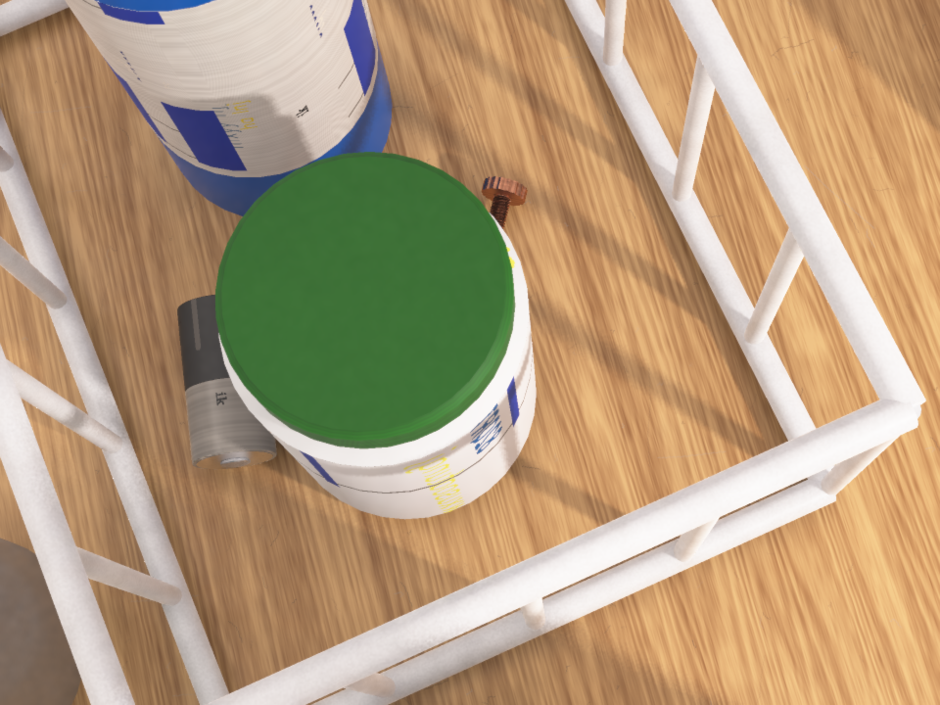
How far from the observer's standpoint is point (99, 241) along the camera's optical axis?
0.511m

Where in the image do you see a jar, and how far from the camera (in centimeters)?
(381,332), 37.4 centimeters

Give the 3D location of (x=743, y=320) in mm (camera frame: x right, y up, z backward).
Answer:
(85, 10, -480)

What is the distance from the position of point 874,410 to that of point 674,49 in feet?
0.644

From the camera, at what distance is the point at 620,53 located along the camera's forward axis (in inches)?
19.57

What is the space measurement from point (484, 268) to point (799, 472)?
8.9 cm

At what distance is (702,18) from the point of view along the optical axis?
38.3 cm

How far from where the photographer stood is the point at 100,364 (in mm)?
494

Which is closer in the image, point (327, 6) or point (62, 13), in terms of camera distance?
point (327, 6)

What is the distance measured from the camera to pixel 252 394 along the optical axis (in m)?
0.374

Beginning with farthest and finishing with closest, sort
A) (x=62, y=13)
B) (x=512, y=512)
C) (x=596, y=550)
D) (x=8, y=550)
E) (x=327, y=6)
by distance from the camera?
(x=62, y=13) → (x=512, y=512) → (x=8, y=550) → (x=327, y=6) → (x=596, y=550)

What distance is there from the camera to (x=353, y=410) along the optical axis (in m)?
0.369

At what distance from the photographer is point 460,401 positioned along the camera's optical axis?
1.214ft

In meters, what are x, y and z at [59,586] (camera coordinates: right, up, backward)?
(-0.095, -0.054, -0.359)

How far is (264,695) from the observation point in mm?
350

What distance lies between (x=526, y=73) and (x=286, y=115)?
0.111m

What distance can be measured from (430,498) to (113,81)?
190mm

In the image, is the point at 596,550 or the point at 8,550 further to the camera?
the point at 8,550
